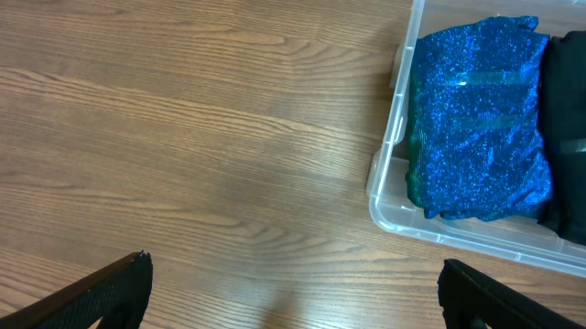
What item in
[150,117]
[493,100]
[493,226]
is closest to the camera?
[493,100]

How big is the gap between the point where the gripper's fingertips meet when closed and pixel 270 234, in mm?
358

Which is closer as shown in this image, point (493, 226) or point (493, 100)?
point (493, 100)

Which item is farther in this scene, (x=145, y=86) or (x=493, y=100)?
(x=145, y=86)

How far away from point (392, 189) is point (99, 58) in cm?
49.9

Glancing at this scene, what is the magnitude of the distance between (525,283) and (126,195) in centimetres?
60.5

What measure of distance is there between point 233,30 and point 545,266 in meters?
0.496

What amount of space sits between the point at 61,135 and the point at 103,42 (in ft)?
0.534

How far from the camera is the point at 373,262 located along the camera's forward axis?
435 millimetres

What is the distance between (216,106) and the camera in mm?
454

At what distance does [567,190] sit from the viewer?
0.301 m

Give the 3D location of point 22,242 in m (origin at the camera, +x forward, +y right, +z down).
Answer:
(0.469, -0.434, 0.123)

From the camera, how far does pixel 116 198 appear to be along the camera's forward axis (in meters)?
0.461

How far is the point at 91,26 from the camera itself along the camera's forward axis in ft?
1.545

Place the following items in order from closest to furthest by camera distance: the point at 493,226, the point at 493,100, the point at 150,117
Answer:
the point at 493,100, the point at 493,226, the point at 150,117

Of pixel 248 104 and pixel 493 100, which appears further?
pixel 248 104

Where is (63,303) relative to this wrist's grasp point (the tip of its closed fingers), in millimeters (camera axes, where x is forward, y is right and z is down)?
(-33, -48, -5)

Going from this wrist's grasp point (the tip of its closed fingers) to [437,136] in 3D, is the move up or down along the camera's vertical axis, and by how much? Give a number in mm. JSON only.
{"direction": "up", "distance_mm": 65}

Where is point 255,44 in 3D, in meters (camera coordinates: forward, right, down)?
(0.453, -0.059, -0.186)

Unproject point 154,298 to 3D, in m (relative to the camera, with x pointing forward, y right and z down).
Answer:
(0.454, -0.216, 0.205)

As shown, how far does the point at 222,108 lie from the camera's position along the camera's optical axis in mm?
454

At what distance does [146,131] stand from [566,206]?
1.784 feet

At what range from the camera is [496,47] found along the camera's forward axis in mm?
306

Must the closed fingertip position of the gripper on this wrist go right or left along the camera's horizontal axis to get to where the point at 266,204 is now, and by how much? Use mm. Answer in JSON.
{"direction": "left", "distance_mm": 41}

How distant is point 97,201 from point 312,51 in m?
0.407

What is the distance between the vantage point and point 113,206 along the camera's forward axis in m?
0.461

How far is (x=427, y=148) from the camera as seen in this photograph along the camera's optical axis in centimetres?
31.8
